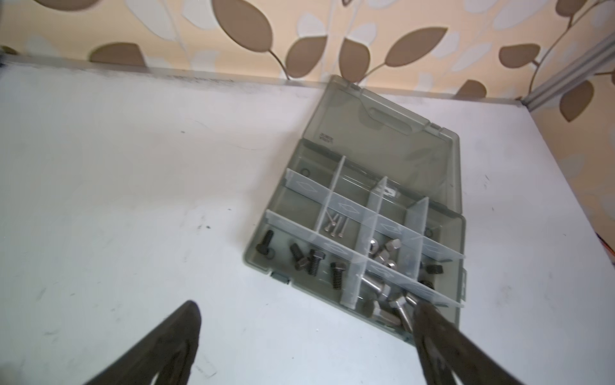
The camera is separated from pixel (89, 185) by 308 millimeters.
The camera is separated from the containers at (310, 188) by 327 millimeters.
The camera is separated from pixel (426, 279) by 346 millimeters.
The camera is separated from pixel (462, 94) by 568 millimeters.
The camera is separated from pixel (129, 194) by 314 millimeters.
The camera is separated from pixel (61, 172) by 307 millimeters.
